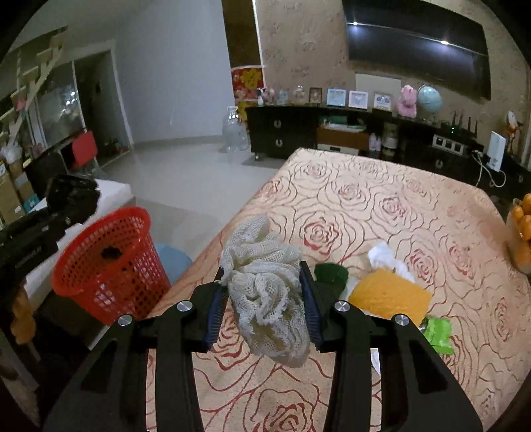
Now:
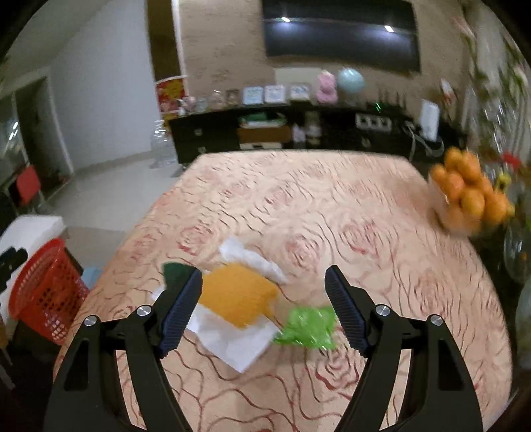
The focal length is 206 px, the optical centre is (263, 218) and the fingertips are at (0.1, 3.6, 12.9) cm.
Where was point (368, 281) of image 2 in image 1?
[468, 300]
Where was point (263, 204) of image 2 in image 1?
[381, 212]
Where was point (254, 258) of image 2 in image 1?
[404, 267]
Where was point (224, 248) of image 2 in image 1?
[372, 254]
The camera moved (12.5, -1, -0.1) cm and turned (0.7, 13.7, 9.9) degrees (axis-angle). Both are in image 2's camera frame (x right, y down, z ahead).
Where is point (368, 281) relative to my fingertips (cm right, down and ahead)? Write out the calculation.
Match in image 1: (468, 300)
Lens distortion: too large to triangulate
Depth by eye ≈ 22.0 cm
Right of the camera ≈ 12.9 cm
Down from the camera ≈ 7.8 cm
Offset = (right, down, depth) - fingertips = (12.9, 7.8, 22.0) - (0.1, 3.6, 12.9) = (12.8, 4.2, 9.1) cm
Between the fingers? no
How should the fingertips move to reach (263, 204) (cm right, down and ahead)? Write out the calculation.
Match in image 1: (381, 212)
Lens distortion: too large to triangulate
Depth by eye ≈ 36.7 cm
Right of the camera = (x - centre x) * depth / focal length = (263 - 263) * 36.7 / 206 = 0.0 cm
Down from the camera = (y - centre y) * depth / focal length = (204 - 218) * 36.7 / 206 = -2.5 cm
Offset = (right, down, depth) - fingertips = (0.0, -2.5, 36.7) - (0.1, 3.6, 12.9) = (-0.1, -6.1, 23.8) cm
Between the fingers? no
